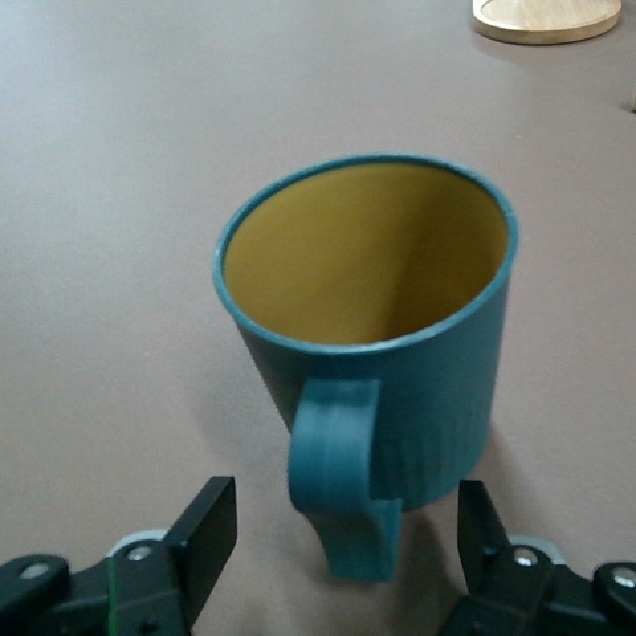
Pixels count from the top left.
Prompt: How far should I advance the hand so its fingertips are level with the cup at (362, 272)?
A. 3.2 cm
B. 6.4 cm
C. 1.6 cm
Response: A.

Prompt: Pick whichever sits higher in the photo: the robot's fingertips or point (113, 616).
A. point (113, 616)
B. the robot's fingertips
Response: B.

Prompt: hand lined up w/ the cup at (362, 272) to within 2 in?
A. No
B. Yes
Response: A.

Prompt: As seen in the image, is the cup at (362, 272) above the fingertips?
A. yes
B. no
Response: A.

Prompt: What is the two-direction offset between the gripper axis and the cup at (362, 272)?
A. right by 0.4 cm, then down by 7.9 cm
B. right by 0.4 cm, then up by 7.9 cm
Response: B.

